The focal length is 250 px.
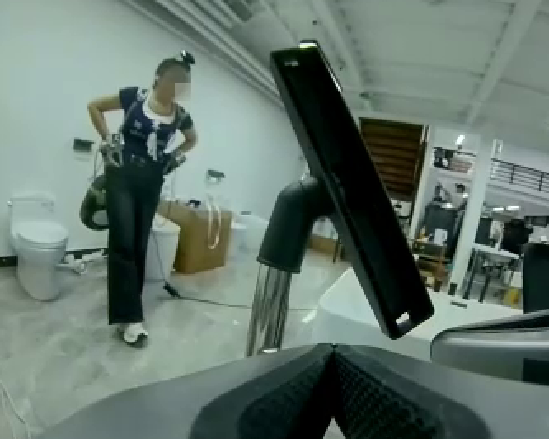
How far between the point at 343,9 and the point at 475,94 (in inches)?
83.56

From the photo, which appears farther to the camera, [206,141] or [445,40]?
[206,141]

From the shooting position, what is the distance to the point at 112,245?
4.445 ft

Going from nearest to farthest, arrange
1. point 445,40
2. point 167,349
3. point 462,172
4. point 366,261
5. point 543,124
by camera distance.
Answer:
point 366,261, point 167,349, point 445,40, point 543,124, point 462,172

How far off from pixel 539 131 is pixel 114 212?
5.355 m

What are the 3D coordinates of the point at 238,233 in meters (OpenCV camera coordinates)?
(-0.460, 0.175, 3.185)

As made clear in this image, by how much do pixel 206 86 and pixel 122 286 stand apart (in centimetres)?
263.7

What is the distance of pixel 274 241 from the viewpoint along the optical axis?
0.659 ft

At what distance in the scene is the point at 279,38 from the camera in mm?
2740

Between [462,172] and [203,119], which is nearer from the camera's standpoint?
[203,119]

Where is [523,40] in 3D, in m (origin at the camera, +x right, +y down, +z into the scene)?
(2.200, -1.742, 1.289)

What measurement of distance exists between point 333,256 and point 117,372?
135.10 inches

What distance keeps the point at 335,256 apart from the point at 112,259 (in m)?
3.267

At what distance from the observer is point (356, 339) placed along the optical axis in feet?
2.935

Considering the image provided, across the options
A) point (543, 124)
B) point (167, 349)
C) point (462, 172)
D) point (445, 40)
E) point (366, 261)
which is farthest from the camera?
point (462, 172)

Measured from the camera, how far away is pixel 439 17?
5.233 feet

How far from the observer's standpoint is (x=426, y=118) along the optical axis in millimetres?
3595

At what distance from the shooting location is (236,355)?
4.561ft

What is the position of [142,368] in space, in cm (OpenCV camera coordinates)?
(-70.1, 74.4, 113.7)

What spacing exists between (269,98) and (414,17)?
2.748 m

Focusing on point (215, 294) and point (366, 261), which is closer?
point (366, 261)

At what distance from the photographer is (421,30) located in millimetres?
1870

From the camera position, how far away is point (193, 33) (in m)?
2.517
